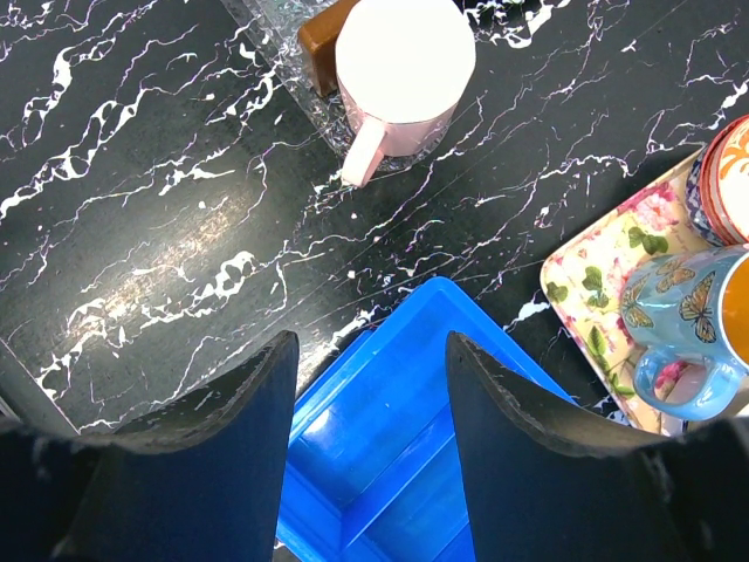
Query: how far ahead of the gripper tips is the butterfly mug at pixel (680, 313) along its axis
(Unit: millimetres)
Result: 101 mm
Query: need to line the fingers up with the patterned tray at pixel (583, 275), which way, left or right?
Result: right
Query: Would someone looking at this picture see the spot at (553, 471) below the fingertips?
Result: yes
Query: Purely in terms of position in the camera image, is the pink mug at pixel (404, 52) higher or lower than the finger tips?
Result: higher
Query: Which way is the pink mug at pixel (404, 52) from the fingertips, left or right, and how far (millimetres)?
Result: right by 17 mm
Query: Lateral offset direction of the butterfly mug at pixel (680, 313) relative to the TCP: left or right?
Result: right
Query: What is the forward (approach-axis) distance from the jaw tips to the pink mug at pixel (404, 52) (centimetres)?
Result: 19.7 cm
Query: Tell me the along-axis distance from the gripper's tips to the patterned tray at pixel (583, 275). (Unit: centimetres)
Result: 17.5 cm
